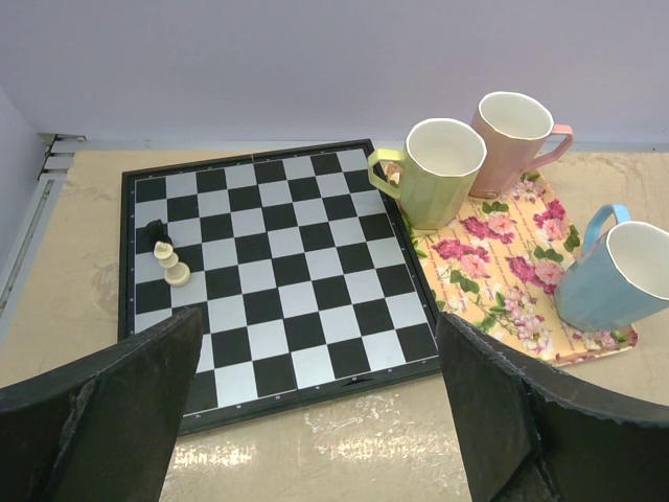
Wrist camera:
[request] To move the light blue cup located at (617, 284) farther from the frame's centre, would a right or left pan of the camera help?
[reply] left
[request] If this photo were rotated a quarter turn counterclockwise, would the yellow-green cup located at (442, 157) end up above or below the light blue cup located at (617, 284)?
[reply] below
